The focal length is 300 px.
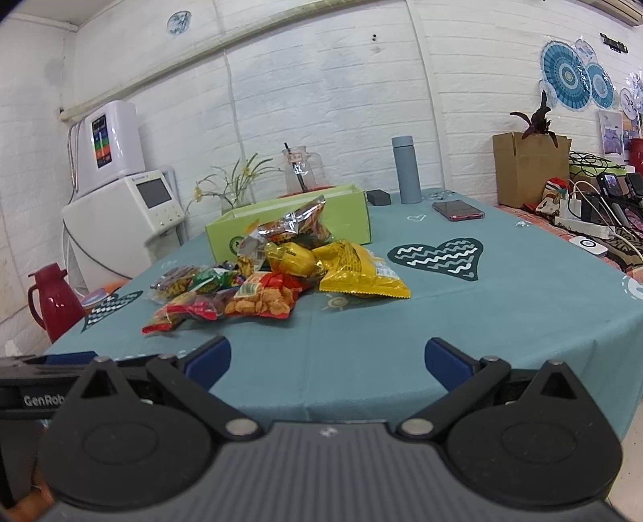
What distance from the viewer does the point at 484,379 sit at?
7.3 cm

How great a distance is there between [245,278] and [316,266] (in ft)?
0.34

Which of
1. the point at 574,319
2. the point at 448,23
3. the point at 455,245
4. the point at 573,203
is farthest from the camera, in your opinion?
the point at 448,23

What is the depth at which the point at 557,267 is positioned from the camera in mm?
299

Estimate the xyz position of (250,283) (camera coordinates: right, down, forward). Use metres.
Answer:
(-0.093, 0.019, 0.334)

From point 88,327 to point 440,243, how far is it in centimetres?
62.7

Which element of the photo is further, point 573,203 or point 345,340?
point 573,203

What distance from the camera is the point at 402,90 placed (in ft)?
2.87

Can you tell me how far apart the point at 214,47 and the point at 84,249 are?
88.8 centimetres

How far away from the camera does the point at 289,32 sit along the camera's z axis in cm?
80.6

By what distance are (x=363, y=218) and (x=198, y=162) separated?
0.78 metres

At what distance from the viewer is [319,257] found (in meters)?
0.36

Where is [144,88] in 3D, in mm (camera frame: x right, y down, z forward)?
(-743, -707, 863)

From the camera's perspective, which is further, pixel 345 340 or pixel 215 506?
pixel 345 340

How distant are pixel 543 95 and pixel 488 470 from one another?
114.1cm

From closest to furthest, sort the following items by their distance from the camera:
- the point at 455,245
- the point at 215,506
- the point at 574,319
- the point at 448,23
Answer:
the point at 215,506, the point at 574,319, the point at 455,245, the point at 448,23

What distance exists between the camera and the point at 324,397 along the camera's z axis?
20.5cm

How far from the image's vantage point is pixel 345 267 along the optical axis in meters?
0.31

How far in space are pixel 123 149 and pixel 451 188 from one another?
3.790ft

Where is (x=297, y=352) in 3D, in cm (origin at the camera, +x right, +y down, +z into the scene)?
(-3.1, 7.8, 26.4)

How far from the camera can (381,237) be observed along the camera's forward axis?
546 mm

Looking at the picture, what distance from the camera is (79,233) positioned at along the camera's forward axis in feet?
2.69
